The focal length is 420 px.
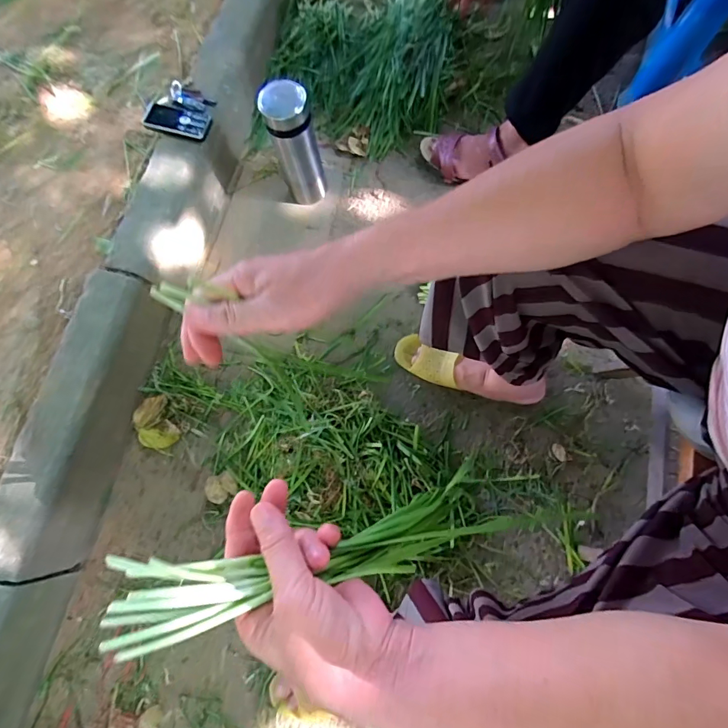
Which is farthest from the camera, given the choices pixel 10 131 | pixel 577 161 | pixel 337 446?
pixel 10 131

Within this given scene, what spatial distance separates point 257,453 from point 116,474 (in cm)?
27.5

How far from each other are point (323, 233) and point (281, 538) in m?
0.755

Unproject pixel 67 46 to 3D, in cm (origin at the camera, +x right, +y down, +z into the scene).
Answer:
(-71.9, -76.9, 102.5)

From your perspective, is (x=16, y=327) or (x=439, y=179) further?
(x=439, y=179)

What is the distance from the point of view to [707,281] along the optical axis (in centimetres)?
35.0

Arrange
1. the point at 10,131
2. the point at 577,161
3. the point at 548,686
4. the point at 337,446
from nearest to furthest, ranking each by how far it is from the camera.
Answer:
the point at 548,686, the point at 577,161, the point at 337,446, the point at 10,131

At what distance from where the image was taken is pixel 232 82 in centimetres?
93.2

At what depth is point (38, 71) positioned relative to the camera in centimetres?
98.6

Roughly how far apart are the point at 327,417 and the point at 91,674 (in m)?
0.563

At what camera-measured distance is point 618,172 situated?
28.9 centimetres

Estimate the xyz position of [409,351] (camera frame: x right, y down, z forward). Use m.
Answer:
(0.085, -0.023, 0.796)

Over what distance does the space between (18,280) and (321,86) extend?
2.572ft

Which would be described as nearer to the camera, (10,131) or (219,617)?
(219,617)

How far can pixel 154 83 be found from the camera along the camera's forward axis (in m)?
0.975

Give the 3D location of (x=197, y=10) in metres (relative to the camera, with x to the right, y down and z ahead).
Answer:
(-0.417, -0.884, 1.059)

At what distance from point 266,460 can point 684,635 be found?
59.5 centimetres

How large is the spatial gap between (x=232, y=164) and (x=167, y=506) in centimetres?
73.3

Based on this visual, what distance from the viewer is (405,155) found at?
0.927m

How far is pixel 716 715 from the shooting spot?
21.1cm

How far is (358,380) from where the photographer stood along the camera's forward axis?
0.803 meters

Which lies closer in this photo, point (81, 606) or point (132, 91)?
point (81, 606)

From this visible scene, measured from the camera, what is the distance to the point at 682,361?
387 mm
